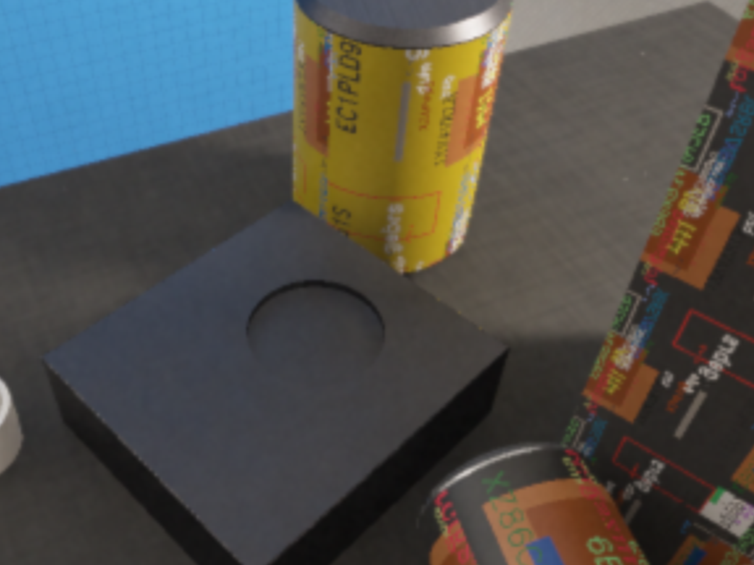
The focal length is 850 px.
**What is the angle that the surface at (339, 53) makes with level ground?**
About 90 deg.

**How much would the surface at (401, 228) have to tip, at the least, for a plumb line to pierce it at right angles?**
About 90 deg.

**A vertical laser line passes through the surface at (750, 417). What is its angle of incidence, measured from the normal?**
About 90 deg.

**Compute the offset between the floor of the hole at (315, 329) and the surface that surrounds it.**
About 0.4 centimeters.

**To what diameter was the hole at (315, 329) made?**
About 4.5 centimeters.

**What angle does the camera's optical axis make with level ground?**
About 46 deg.

